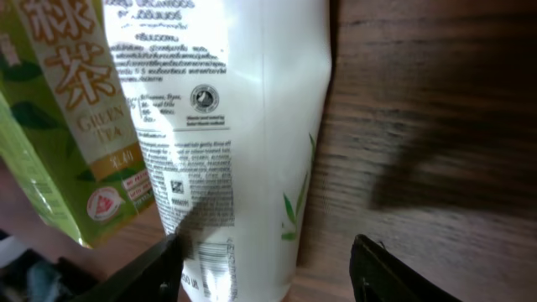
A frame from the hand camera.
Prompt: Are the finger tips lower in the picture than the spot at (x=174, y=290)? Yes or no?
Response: No.

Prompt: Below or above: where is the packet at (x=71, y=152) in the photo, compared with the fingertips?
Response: Above.

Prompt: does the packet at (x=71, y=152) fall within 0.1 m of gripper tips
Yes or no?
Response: Yes.

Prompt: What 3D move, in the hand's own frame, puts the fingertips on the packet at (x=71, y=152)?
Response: Left: 0.075 m / up: 0.027 m / forward: 0.022 m.

